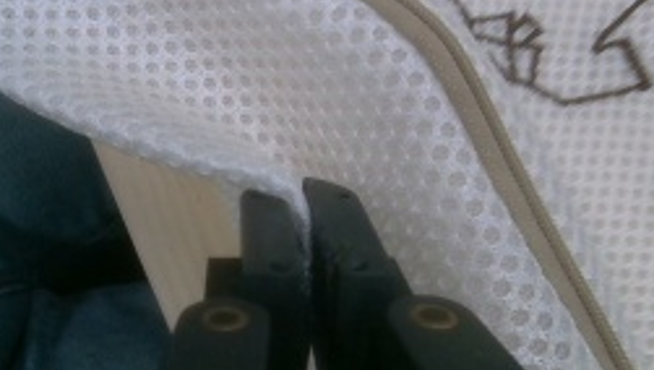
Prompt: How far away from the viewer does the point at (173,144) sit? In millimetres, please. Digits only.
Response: 95

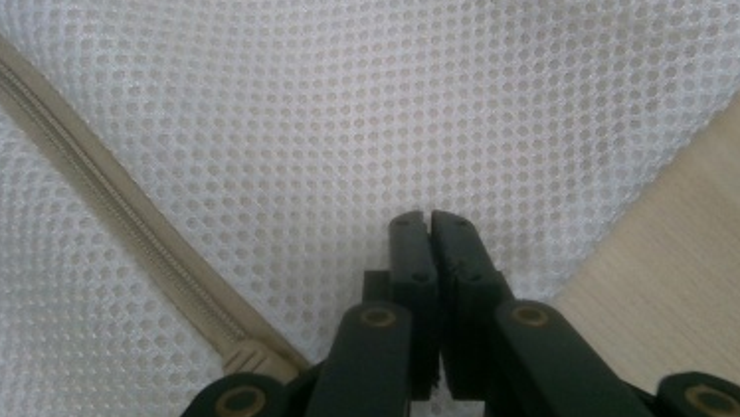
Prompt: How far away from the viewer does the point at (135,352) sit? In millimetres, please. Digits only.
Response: 95

